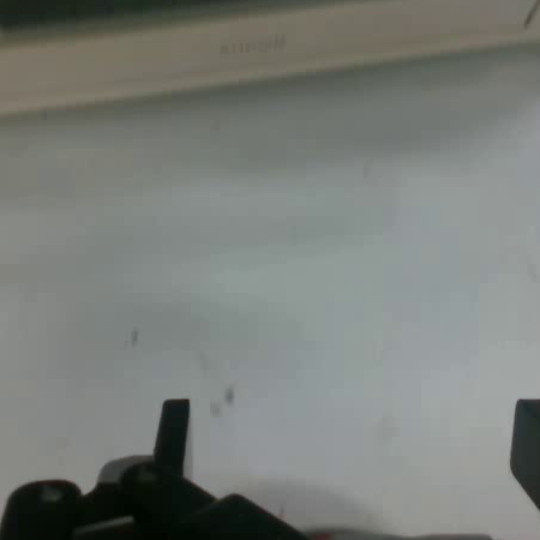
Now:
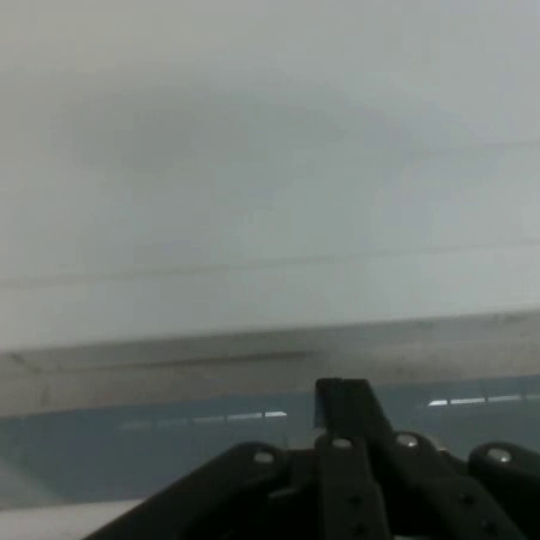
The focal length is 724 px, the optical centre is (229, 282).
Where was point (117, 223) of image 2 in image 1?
out of view
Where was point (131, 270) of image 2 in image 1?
out of view
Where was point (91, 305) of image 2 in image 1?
out of view
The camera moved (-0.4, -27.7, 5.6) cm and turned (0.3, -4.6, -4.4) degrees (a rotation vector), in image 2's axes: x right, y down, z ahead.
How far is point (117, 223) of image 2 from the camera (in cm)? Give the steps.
Match in image 1: out of view, so can't triangulate
Depth by eye ≈ 22.7 cm
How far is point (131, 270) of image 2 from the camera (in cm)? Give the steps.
Match in image 1: out of view, so can't triangulate
Depth by eye ≈ 22.1 cm
